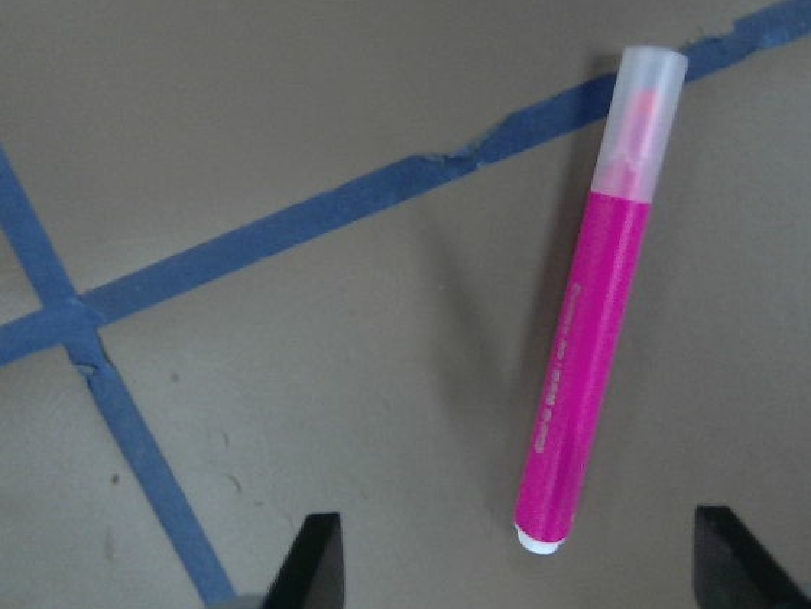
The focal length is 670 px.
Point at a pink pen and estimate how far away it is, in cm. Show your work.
Location: (646, 91)
Opposite edges: (532, 552), (658, 48)
Span in the image = √((658 − 532)² + (552 − 48)²) = 520 px
Real span ≈ 13.8 cm
Distance = focal length × real span / span in the image = 670 × 13.8 / 520 = 17.8 cm
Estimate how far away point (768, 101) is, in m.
0.175
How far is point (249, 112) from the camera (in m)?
0.174
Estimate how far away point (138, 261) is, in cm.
18.2
